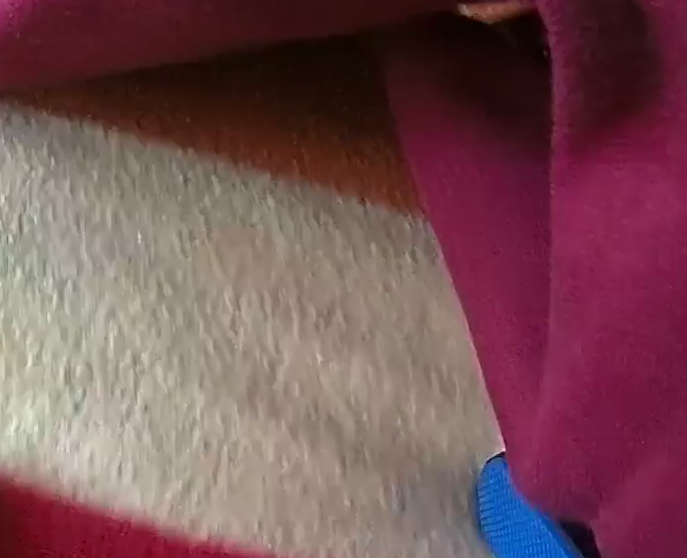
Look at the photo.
How far does the camera sit from pixel 15,254?
110 mm
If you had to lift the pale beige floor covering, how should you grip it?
Pinch an edge and lift slowly
In this picture, how far from the camera is pixel 253,524?
98 mm
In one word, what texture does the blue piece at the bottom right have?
Ribbed
What is the Euclidean distance between the fleece blanket at 131,287 and pixel 140,552?
50 mm
What's the depth of the fleece blanket at 131,287 in this frame?
113 mm
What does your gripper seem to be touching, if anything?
Magenta fabric
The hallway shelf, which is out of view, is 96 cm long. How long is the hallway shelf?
The hallway shelf is 96 cm long.
